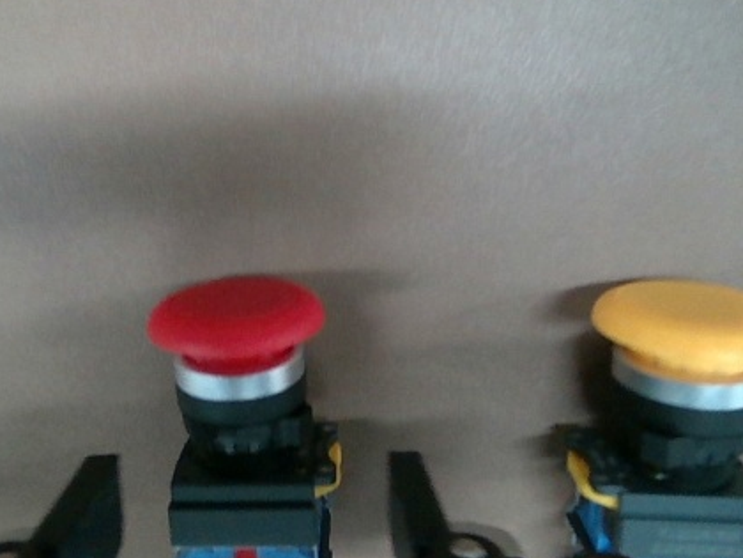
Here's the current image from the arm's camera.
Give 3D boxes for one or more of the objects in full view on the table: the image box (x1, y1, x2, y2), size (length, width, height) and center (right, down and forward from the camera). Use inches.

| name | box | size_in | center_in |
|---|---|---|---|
| red push button | [147, 276, 326, 376] | [1.4, 0.6, 1.1] | [-1.1, 0.4, 6.0] |

